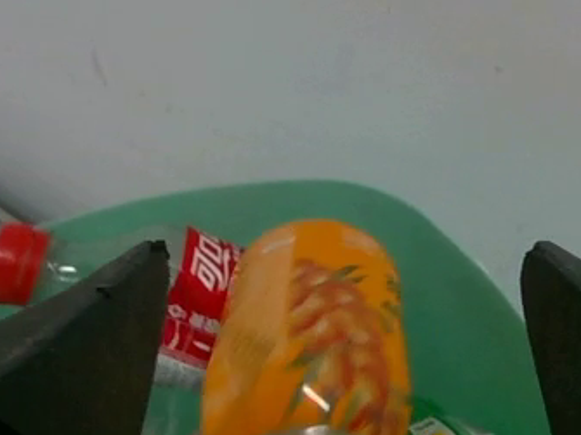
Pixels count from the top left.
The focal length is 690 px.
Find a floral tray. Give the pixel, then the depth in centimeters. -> There isn't a floral tray in this view.
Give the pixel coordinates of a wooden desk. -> This image doesn't seem to have a wooden desk in it.
